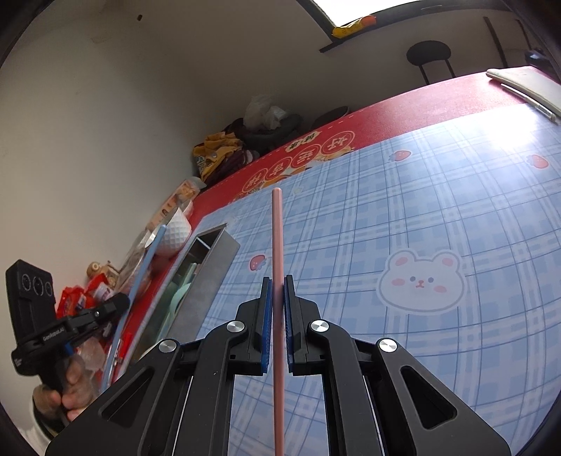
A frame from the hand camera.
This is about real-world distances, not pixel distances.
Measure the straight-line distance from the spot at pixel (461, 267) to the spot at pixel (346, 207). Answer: 5.6 inches
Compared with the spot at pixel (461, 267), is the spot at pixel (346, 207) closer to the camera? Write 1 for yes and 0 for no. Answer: 0
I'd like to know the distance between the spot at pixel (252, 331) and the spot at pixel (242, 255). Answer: 8.9 inches
